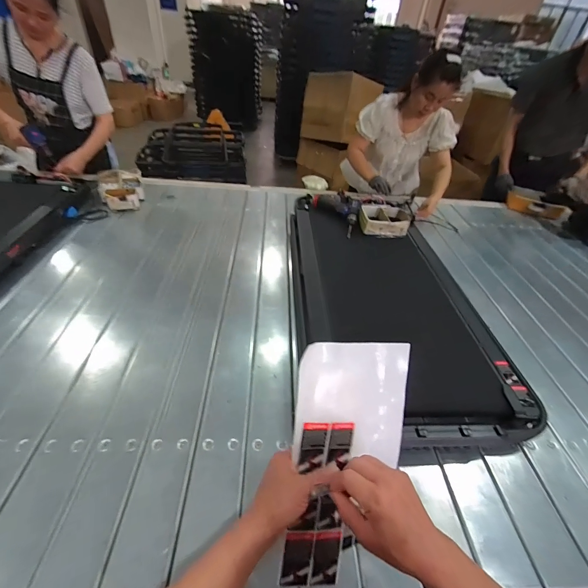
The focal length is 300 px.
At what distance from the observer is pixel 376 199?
1444 mm

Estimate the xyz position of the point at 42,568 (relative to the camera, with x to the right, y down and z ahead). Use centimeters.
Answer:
(-39.0, 42.6, 46.3)

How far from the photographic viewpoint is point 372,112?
1450 millimetres

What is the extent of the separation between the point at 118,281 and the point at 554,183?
96.53 inches

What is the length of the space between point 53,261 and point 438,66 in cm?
165.2

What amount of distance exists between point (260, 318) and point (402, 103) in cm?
129.1

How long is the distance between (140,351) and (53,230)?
745mm

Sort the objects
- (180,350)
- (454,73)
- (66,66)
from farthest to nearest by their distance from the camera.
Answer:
(66,66) > (454,73) > (180,350)

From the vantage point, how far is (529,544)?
533mm

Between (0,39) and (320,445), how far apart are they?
2.07 metres

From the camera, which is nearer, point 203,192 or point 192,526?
point 192,526

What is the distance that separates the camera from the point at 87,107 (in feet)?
4.71

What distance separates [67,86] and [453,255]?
1.91 m

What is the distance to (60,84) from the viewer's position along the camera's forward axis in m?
1.36

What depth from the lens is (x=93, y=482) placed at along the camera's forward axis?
54.1 cm

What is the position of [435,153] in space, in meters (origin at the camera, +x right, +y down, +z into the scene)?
(0.745, -0.741, 1.572)

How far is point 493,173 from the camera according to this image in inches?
81.06

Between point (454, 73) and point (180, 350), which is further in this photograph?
point (454, 73)

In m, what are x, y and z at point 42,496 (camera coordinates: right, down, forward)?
(-0.445, 0.360, 0.529)

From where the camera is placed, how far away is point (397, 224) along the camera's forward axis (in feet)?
3.79

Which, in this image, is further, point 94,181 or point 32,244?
point 94,181

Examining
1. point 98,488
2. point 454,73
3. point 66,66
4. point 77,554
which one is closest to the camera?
point 77,554

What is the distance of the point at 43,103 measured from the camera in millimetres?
1391
